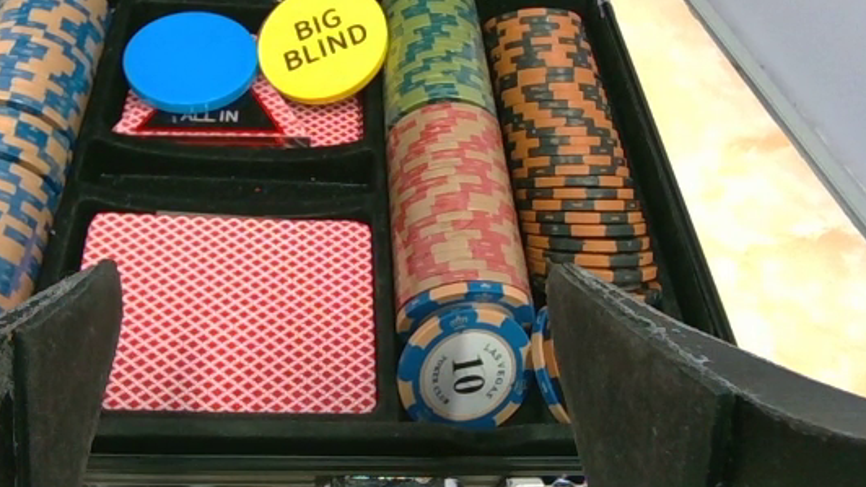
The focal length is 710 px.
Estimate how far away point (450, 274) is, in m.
0.195
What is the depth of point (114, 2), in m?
0.281
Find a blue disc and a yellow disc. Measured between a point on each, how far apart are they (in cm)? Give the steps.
Blue disc: at (188, 61), depth ≈ 26.4 cm
Yellow disc: at (324, 41), depth ≈ 26.4 cm
Gap across the image ≈ 5.2 cm
Depth gap = 26.4 − 26.4 = 0.0 cm
Straight-line distance = √(gap across the image² + depth gap²) = √(5.2² + 0.0²) = 5.2 cm
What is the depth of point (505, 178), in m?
0.223
